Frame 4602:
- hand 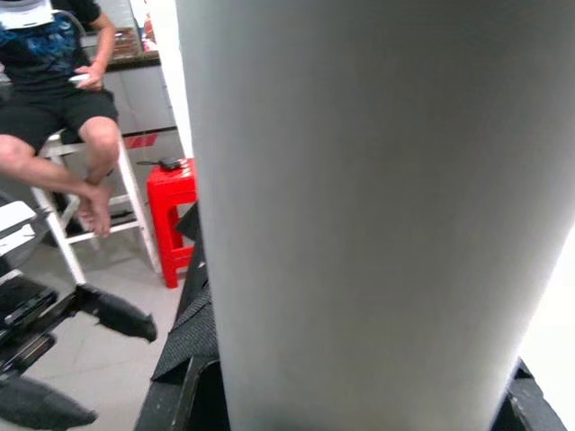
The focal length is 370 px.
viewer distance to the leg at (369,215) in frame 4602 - 4.5 centimetres.
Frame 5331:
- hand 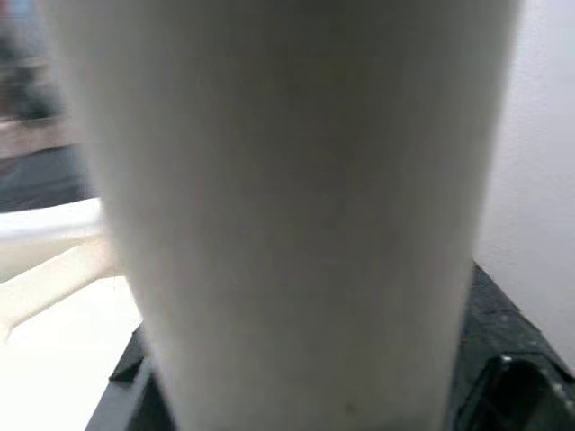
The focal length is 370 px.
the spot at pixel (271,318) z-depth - 5.4 centimetres.
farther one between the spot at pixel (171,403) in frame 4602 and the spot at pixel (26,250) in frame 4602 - The spot at pixel (26,250) in frame 4602.
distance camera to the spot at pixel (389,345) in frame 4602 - 5.4 centimetres.
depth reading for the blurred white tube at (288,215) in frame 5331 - 4.8 centimetres.
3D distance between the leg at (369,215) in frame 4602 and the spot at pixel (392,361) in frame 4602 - 2.5 centimetres.
